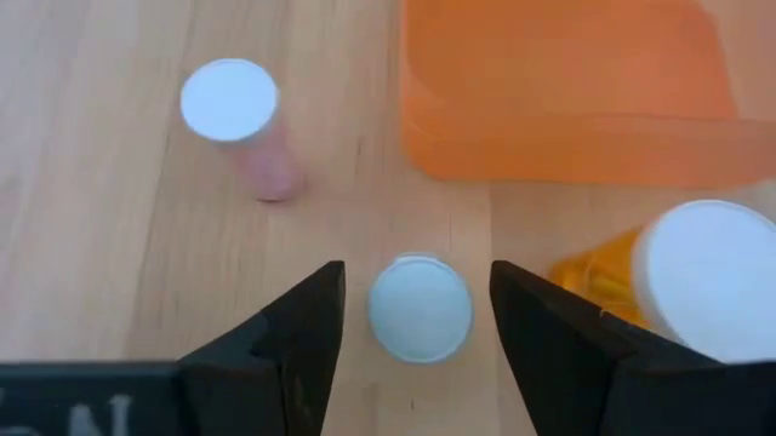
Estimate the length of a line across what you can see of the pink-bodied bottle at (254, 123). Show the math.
Physical size ≈ 2.1 cm
Opposite edges: (224, 153), (278, 101)
Size in pixels = √((278 - 224)² + (153 - 101)²) = 75 px
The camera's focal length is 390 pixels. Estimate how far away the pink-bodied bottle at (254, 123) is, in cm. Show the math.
Distance = focal length · physical size / size in pixels = 390 · 2.1 / 75 = 10.9 cm
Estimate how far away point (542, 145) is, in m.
0.152
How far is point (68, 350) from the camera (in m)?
0.138
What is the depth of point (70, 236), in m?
0.149
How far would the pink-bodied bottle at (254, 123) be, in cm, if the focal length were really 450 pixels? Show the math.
Distance = focal length · physical size / size in pixels = 450 · 2.1 / 75 = 12.6 cm
